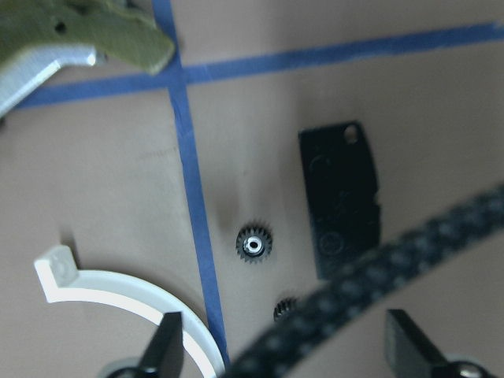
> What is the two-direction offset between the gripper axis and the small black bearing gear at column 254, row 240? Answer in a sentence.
Before approaching the small black bearing gear at column 254, row 240, the arm must first move 13 mm left and 21 mm up.
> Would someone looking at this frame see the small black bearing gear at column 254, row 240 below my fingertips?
No.
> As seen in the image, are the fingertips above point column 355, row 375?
Yes.
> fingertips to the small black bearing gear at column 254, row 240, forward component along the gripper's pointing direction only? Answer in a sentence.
Measured along the approach axis, the fingertips are short of the small black bearing gear at column 254, row 240 by 59 mm.
